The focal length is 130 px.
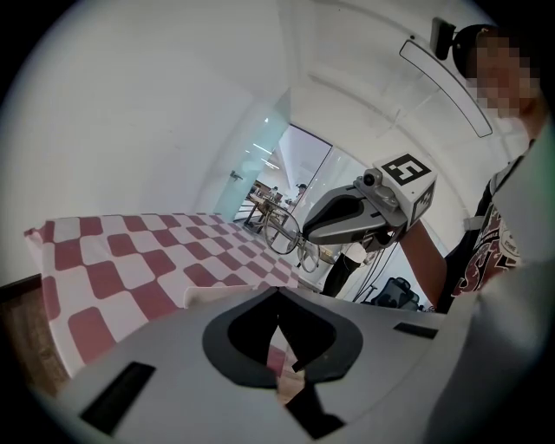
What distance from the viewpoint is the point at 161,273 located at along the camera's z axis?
23.4 cm

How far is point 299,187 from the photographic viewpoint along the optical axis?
7.799 feet

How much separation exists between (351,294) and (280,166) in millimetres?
3081

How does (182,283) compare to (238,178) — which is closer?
(182,283)

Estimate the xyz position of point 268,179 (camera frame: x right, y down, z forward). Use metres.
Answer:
(-0.190, -0.929, 2.852)

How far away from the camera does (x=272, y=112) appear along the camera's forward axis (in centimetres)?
150.1

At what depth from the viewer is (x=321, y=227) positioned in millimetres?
160

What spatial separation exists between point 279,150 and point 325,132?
3.063 ft

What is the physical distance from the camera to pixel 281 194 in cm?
270.3

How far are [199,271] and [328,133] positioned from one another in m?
2.66

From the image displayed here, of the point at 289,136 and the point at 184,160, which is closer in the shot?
the point at 184,160

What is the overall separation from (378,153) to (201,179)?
9.392ft

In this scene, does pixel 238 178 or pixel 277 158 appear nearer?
pixel 238 178

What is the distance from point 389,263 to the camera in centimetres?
209.6

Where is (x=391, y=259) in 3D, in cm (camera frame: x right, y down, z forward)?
(231.5, 78.1, 208.4)

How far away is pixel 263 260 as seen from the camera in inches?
23.04

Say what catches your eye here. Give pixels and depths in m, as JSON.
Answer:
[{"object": "pale flat slab", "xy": [213, 295], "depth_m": 0.238}]

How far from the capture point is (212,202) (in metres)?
1.61
